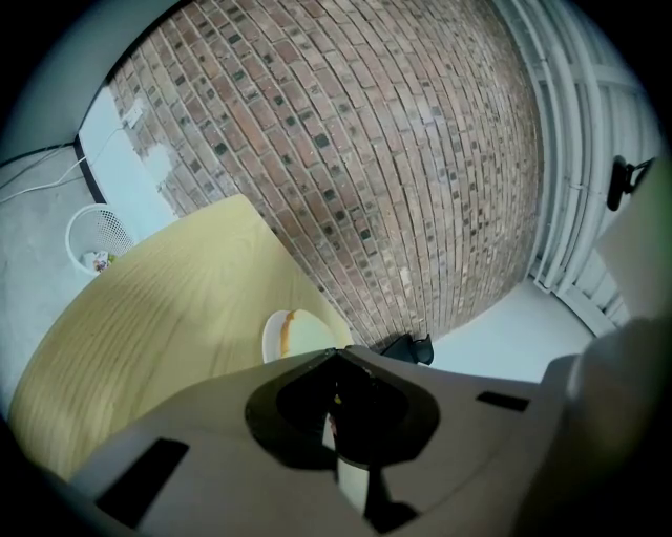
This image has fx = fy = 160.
What depth would a depth sensor at the camera report for the plate located at <273, 337>? Roughly is fine.
20 centimetres

Can you tell if the spot at <414, 219> is more than 130 centimetres away from the camera? (yes/no)
no

Along the viewing direction, how far away is the spot at <408, 146>? Roughly is fine.
49 centimetres

From where the camera is, is the spot at <218, 341> the more distant one compared to the spot at <282, 296>? (yes/no)
no

what's the real distance the plate located at <273, 337> to the spot at <408, 146>
Roughly is fine.
73 centimetres

